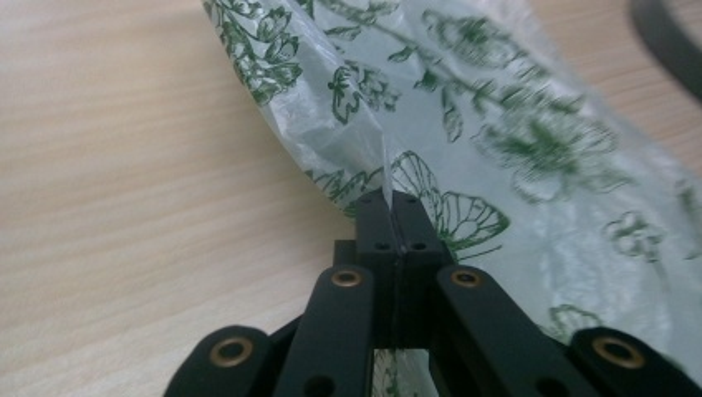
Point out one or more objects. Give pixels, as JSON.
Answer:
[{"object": "bag", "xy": [499, 124]}]

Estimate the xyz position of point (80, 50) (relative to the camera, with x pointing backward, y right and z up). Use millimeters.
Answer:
(-172, -131, 72)

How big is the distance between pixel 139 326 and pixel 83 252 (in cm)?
3.5

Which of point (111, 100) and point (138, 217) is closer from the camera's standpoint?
point (138, 217)

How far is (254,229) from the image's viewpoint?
0.139 m

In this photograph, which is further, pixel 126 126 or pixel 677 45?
pixel 677 45

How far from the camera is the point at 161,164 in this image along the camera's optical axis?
0.147 meters

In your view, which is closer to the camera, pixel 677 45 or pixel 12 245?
pixel 12 245

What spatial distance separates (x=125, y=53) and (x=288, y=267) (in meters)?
0.138

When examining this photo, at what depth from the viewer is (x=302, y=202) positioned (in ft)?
0.488

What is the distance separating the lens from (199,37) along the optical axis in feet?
0.627

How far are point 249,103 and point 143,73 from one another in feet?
0.173

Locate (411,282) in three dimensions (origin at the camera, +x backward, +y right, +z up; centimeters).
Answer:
(-8.1, 1.3, -1.9)

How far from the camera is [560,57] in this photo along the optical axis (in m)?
0.241

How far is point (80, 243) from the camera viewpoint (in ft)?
0.411

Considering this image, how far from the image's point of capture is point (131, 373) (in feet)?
0.357

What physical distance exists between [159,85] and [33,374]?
0.123 meters

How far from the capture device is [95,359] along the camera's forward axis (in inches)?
4.29
